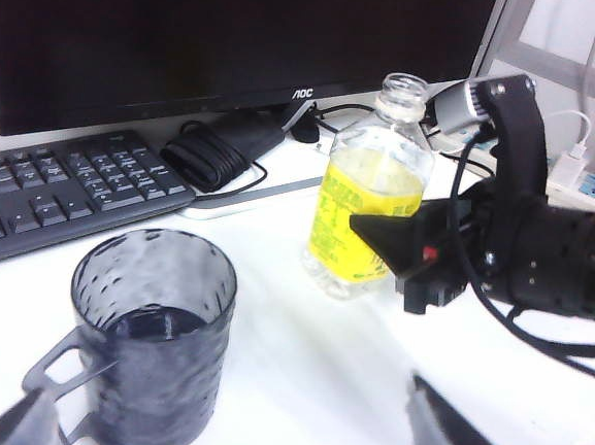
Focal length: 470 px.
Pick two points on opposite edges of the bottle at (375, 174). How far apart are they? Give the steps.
Actual span ≈ 17.4 cm
Endpoints: (335, 297), (409, 75)
Span in the image = sqrt((409 - 335)^2 + (297 - 75)^2) = 234 px
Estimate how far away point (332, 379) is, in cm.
30.3
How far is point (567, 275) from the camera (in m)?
0.227
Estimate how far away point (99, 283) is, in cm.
24.2
